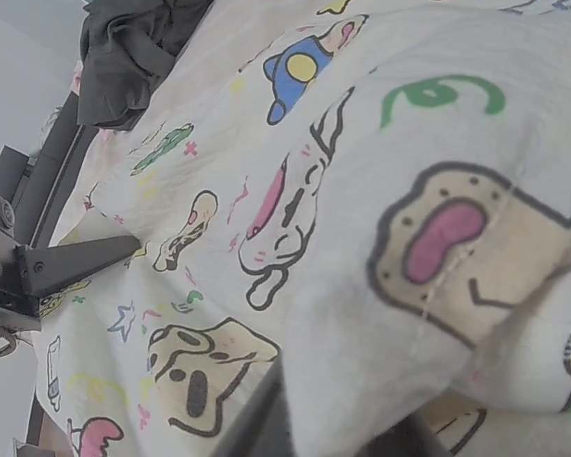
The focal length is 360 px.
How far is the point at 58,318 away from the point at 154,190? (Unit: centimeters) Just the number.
8.6
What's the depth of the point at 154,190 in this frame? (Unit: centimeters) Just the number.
19.4
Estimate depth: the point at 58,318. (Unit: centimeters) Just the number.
17.6
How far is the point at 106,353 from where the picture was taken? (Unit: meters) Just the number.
0.171
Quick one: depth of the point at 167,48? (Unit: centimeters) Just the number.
48.0
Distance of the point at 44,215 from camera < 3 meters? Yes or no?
yes
